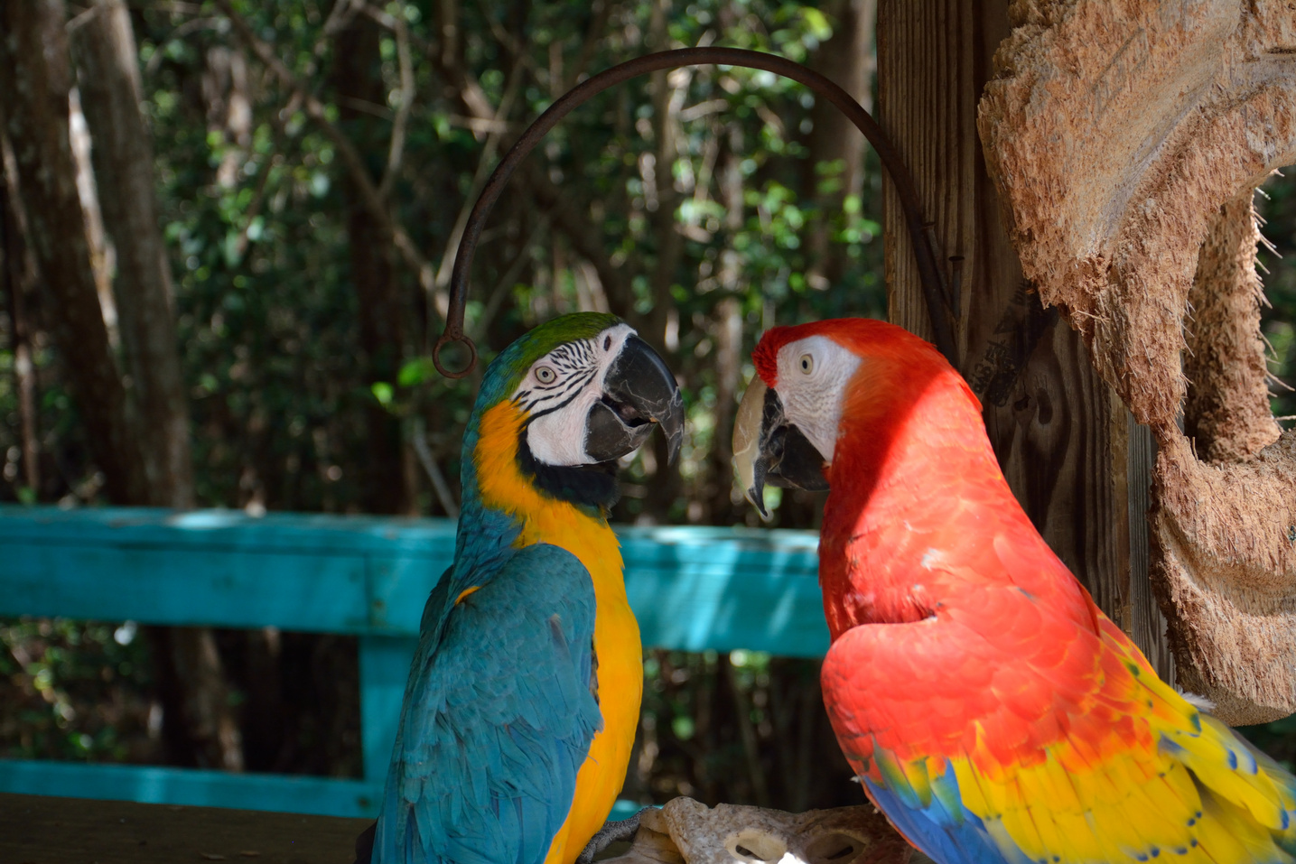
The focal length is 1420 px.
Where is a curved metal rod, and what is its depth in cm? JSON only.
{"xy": [695, 60], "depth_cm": 79.9}
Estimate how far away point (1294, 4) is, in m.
0.773
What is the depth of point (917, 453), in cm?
74.7
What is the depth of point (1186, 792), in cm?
69.2
